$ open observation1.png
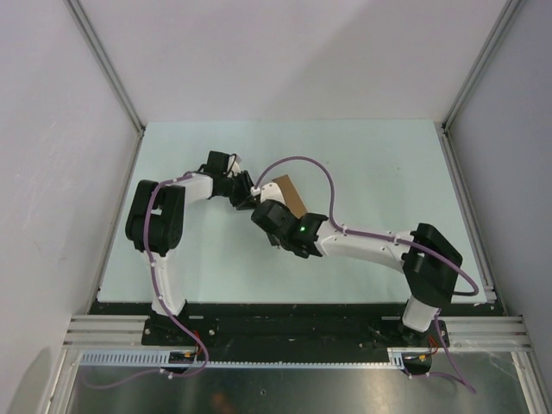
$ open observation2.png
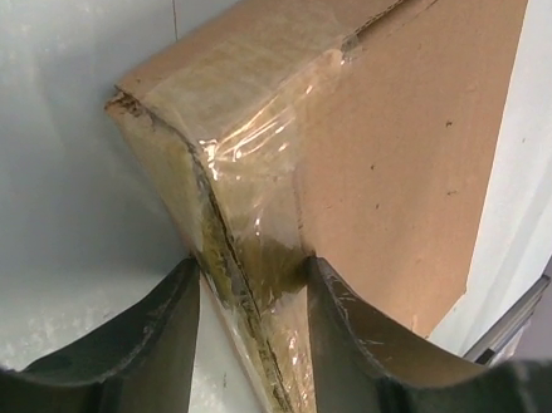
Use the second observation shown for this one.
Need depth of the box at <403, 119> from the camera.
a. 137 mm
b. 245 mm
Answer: a.
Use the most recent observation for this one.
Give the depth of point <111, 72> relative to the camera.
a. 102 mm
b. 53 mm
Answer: a.
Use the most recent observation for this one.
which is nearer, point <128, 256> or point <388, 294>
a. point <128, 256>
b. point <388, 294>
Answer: a.
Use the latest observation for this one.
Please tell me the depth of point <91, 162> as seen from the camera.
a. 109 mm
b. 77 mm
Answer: a.
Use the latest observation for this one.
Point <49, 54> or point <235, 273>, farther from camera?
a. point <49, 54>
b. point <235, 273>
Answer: b.
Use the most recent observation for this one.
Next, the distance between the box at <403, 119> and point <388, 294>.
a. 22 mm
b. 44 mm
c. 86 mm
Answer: c.
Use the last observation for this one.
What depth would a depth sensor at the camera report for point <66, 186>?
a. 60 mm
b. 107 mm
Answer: b.
